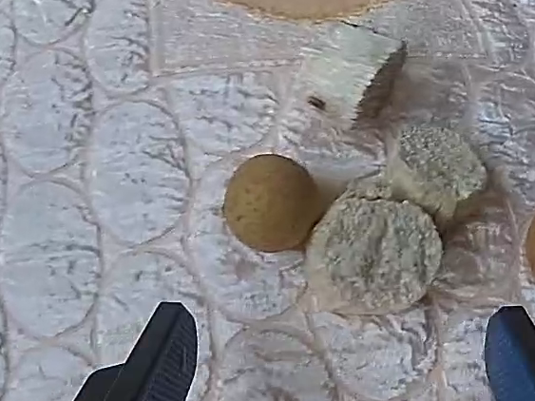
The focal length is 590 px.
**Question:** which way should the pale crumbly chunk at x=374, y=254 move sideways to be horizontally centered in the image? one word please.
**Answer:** Left

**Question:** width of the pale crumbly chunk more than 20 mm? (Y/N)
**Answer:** Y

